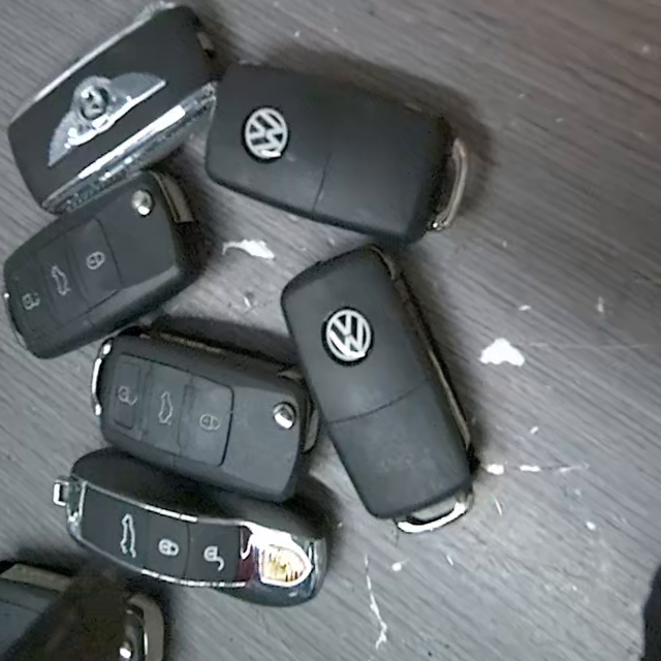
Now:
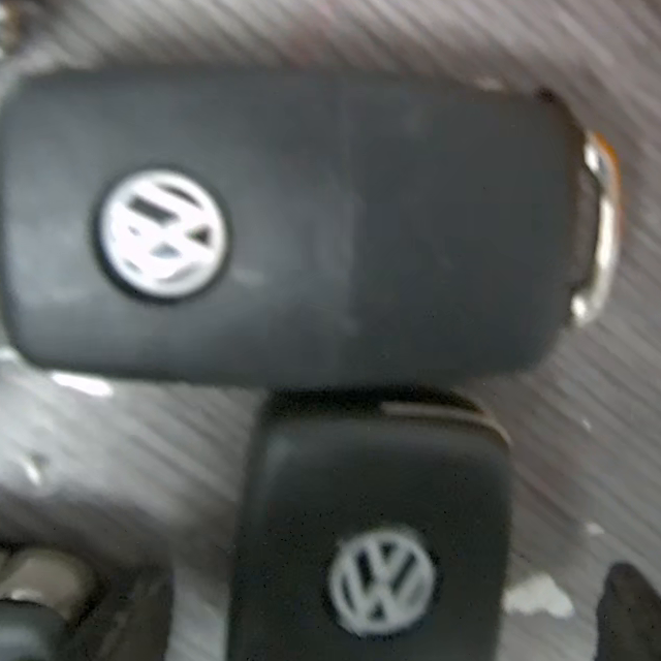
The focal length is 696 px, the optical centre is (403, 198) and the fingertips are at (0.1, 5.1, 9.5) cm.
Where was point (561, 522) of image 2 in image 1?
[504, 304]
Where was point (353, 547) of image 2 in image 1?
[333, 318]
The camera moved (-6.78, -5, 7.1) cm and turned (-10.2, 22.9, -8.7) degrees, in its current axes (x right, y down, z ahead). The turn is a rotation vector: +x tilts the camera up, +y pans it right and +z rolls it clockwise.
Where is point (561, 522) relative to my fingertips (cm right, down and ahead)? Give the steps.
Match in image 1: (504, 304)
Lens distortion: small
Without the rotation = (504, 304) rotated by (10.2, -22.9, 8.7) degrees = (214, 172)
Disparity in y = 172 − 522 = -350 px
Pixels from centre = 172 − 198 = -26 px
Depth = (focal length × move down − pixels from centre × move ahead) ÷ disparity = (696 × (-5) − (-26) × 7.1) ÷ (-350) = (-3480 − (-184.6)) ÷ (-350) = -3295.4 ÷ (-350) = 9.4 cm
Right of the camera ≈ 2.1 cm
Down from the camera ≈ 4.1 cm
Offset = (right, down, depth) − fingertips = (2.1, 4.1, 9.4) − (0.1, 5.1, 9.5) = (2.0, -1.0, -0.1) cm
Between the fingers? maybe
